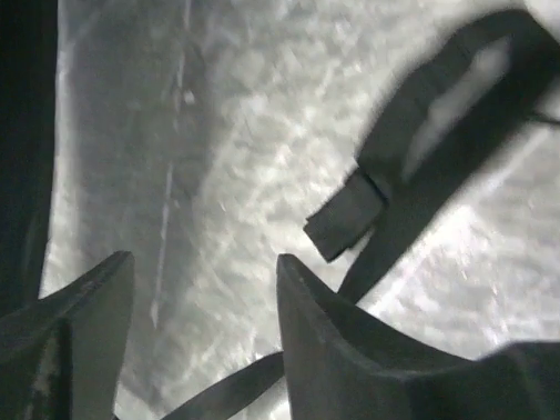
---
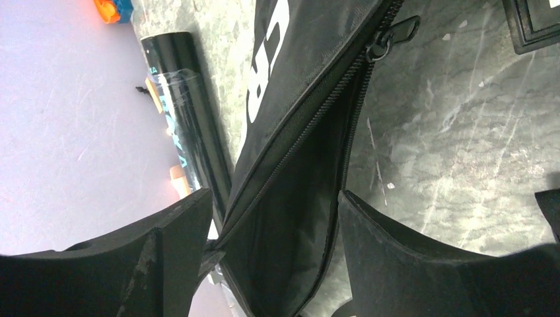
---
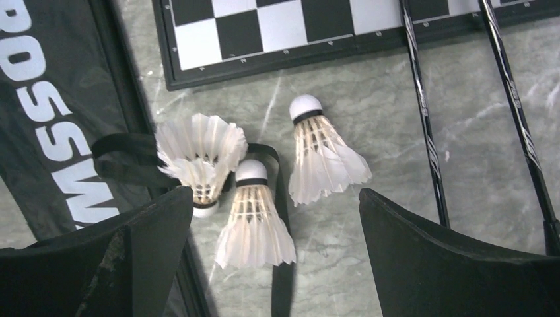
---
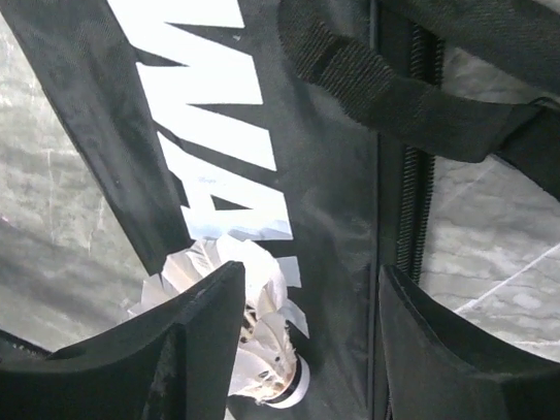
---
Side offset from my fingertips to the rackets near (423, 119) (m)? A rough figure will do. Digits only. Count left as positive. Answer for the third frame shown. -0.11
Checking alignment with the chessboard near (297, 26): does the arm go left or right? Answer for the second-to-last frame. right
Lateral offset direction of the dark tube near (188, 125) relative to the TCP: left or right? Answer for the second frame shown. left
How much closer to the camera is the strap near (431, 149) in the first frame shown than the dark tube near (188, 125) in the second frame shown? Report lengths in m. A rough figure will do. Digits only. 0.25
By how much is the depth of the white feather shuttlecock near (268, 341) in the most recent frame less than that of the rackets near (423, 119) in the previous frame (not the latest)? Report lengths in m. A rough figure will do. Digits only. 0.03
